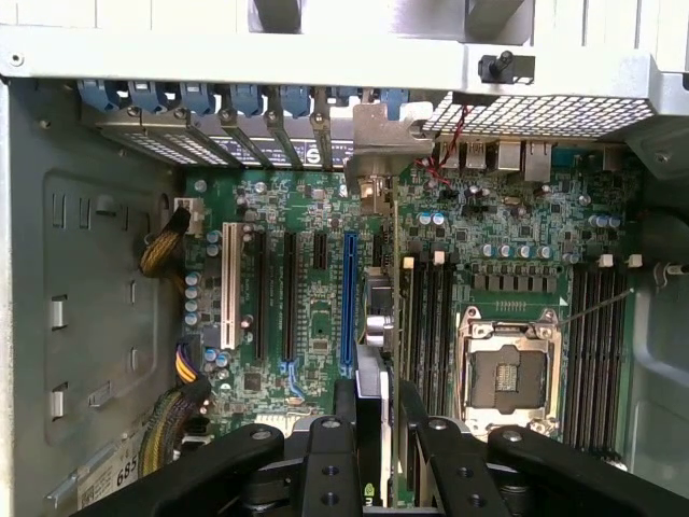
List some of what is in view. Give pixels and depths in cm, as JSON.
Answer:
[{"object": "empty CPU socket", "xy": [506, 376], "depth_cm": 30.1}]

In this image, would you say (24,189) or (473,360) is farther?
(473,360)

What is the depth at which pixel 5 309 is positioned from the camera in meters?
0.152

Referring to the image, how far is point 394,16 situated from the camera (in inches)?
11.90

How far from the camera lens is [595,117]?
0.712ft

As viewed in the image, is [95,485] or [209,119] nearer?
[209,119]

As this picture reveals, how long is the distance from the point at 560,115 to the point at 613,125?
0.044 metres

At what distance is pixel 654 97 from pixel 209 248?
24.9 cm

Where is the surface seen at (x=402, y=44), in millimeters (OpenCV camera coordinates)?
(19, -73, 142)

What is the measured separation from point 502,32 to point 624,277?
0.196 meters

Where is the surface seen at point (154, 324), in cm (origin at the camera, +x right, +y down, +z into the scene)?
(-12.0, 3.9, 26.7)

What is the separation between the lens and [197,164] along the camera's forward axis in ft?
0.913

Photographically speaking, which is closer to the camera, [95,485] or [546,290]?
[95,485]

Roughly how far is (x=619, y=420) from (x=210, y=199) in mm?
331

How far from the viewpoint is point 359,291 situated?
0.296 meters

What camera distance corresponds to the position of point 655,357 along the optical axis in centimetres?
28.7

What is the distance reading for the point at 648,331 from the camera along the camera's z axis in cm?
29.5

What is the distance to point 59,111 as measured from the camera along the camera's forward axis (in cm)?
17.0
